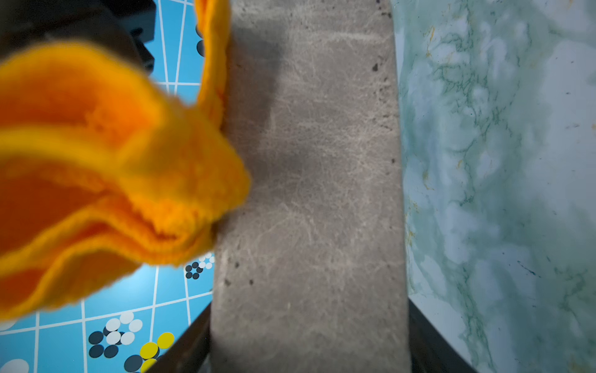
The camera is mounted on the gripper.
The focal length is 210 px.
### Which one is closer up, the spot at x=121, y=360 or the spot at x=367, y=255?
The spot at x=367, y=255.

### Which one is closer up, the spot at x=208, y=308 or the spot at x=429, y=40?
The spot at x=208, y=308.

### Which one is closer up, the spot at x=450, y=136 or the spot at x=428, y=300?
The spot at x=450, y=136.

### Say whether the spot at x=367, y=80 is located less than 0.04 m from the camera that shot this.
No.

